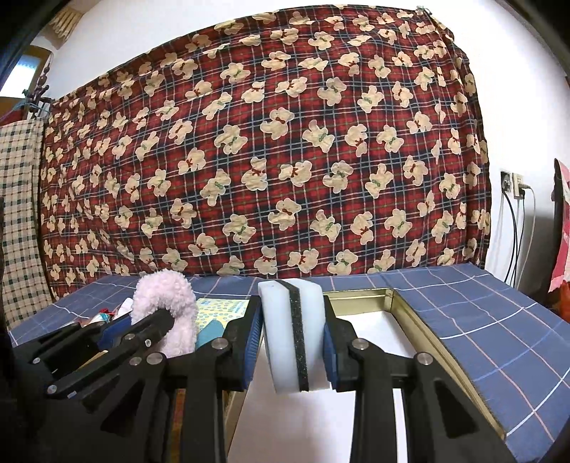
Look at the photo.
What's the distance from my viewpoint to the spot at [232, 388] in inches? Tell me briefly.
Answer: 2.5 inches from the camera.
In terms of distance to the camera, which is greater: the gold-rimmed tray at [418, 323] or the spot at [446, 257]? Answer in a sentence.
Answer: The spot at [446, 257], it's more distant.
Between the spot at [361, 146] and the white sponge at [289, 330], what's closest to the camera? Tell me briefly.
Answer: Should be the white sponge at [289, 330].
